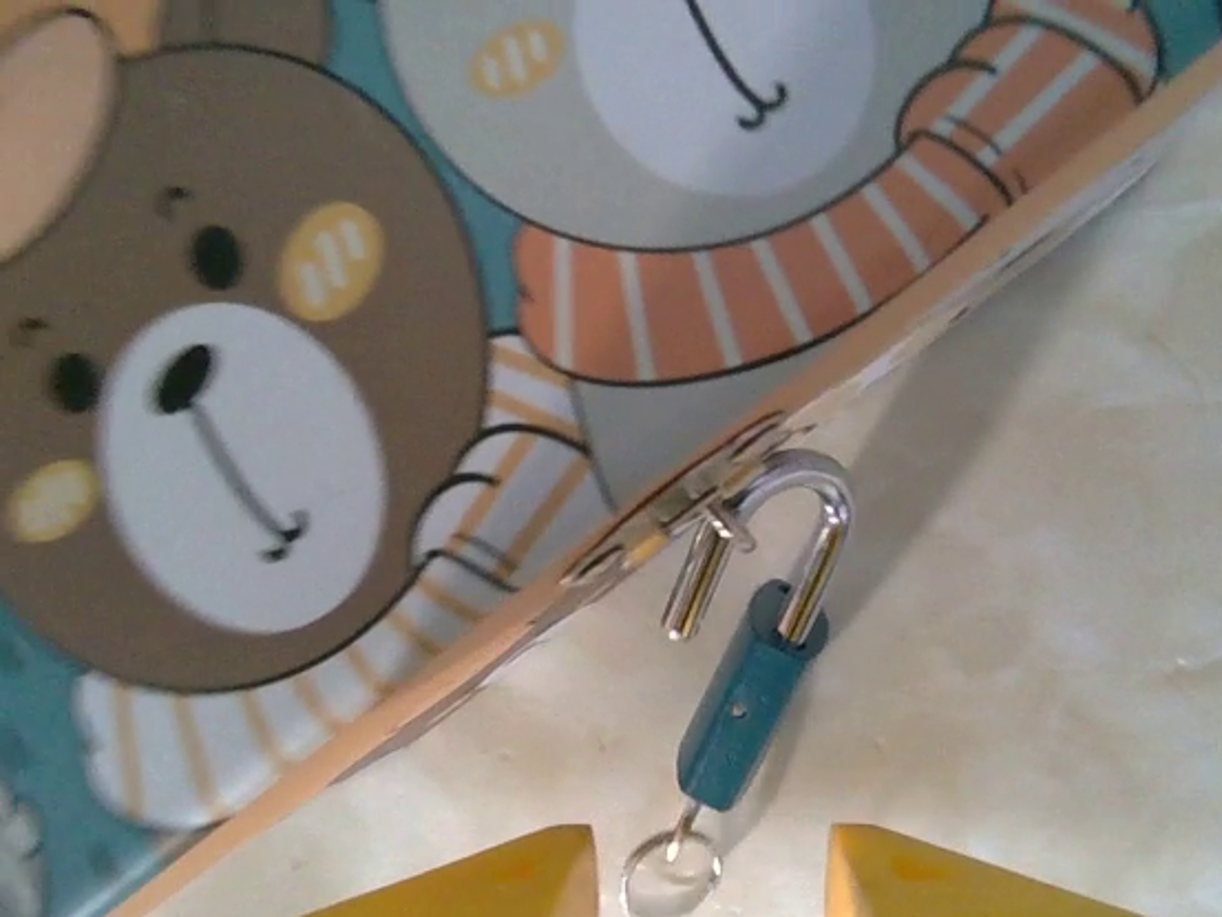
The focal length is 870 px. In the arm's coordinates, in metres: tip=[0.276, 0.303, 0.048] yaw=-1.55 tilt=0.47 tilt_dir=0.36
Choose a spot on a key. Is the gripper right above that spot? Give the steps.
Key: at (668, 867)
Going straight down, the gripper lands at: (737, 809)
Error right in the image ~ -0.013 m
Error up in the image ~ -0.017 m
Image right, in the arm's axes = (cos(yaw), sin(yaw)) = (cos(-1.55), sin(-1.55)) = (0.021, -1.000)
Image up, in the arm's axes = (-sin(yaw), cos(yaw)) = (1.000, 0.021)
Move = error right * image right + error up * image up = -0.013 * (0.021, -1.000) + (-0.017) * (1.000, 0.021) = (-0.017, 0.013) m
Target = tip + move = (0.276, 0.303) + (-0.017, 0.013) = (0.259, 0.316) m
Distance to move = sqrt((-0.017)**2 + 0.013**2) = 0.021 m
Lined up (within 0.02 m)? 0.021 >= 0.02, so no
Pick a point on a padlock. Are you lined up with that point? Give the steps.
Padlock: at (748, 692)
Going straight down, the gripper lands at: (737, 809)
Error right in the image ~ 0.002 m
Error up in the image ~ 0.016 m
Image right, in the arm's axes = (cos(yaw), sin(yaw)) = (cos(-1.55), sin(-1.55)) = (0.021, -1.000)
Image up, in the arm's axes = (-sin(yaw), cos(yaw)) = (1.000, 0.021)
Move = error right * image right + error up * image up = 0.002 * (0.021, -1.000) + 0.016 * (1.000, 0.021) = (0.016, -0.002) m
Target = tip + move = (0.276, 0.303) + (0.016, -0.002) = (0.292, 0.301) m
Distance to move = sqrt(0.016**2 + (-0.002)**2) = 0.016 m
Lined up (within 0.02 m)? 0.016 < 0.02, so yes
